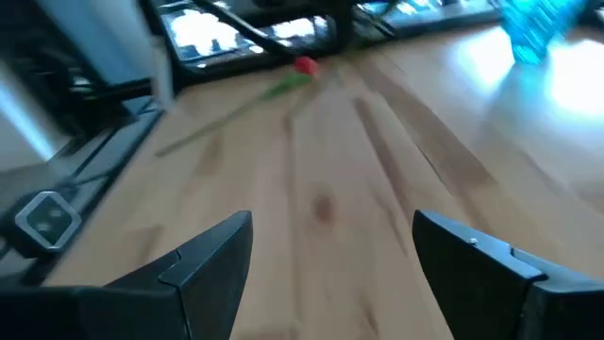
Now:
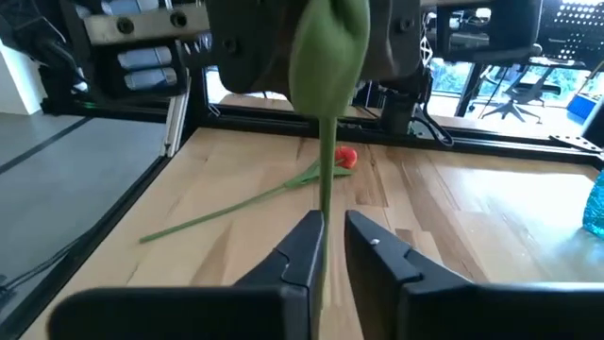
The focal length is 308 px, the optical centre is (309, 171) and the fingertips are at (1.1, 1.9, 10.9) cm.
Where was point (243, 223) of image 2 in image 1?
[229, 132]
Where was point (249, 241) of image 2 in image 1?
[236, 143]
